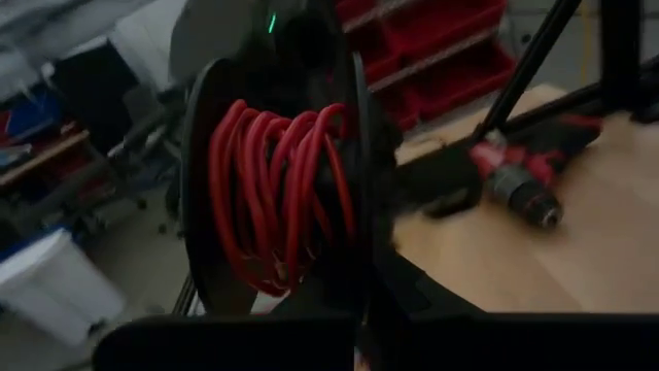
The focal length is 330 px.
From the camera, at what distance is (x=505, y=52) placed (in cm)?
177.3

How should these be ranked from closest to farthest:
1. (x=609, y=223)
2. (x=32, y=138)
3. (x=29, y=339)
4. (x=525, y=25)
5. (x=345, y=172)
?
(x=345, y=172), (x=609, y=223), (x=29, y=339), (x=525, y=25), (x=32, y=138)

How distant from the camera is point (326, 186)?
99 mm

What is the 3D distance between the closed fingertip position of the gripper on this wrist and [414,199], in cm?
9.7

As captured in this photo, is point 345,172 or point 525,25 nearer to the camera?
point 345,172

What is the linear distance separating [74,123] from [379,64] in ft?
11.82

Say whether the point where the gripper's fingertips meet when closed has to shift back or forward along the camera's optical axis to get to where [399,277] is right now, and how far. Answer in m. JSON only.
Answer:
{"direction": "back", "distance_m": 0.037}

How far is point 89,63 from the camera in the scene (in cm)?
364.7

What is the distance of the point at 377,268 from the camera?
0.262 ft

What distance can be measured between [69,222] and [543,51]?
4.19 m

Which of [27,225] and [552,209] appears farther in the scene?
[27,225]

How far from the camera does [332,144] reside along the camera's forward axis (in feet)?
0.33

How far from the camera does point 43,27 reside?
167.20 inches

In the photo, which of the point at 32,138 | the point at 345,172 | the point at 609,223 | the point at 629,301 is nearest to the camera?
the point at 345,172

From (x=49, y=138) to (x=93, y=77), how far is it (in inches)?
36.95

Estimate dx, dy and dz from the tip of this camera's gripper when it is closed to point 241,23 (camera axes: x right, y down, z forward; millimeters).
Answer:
(-60, -111, 75)

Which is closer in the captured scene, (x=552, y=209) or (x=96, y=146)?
(x=552, y=209)

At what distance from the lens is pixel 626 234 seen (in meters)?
0.33

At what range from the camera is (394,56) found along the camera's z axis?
1.69m

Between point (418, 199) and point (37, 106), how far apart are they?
526.0cm

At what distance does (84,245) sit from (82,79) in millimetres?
1805

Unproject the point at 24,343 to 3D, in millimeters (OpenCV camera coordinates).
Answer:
(-2206, 1113, 2376)

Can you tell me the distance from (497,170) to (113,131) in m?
4.00

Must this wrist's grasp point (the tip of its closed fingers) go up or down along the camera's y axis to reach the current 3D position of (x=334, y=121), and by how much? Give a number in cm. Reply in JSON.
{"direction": "up", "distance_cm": 4.0}

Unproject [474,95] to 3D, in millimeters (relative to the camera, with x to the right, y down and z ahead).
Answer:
(760, -497, 1772)

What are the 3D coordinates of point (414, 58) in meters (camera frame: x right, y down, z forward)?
(0.425, -0.669, 1.709)

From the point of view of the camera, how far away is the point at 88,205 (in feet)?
11.63
